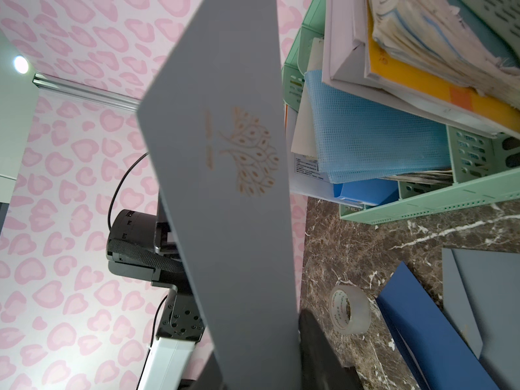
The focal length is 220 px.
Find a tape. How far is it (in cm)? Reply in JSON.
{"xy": [351, 311], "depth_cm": 47.8}
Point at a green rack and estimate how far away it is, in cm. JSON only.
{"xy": [467, 200], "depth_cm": 30.7}
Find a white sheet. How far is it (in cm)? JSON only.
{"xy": [307, 169], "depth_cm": 40.0}
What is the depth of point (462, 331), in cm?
31.4
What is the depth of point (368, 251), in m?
0.520
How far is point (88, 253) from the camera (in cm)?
68.8
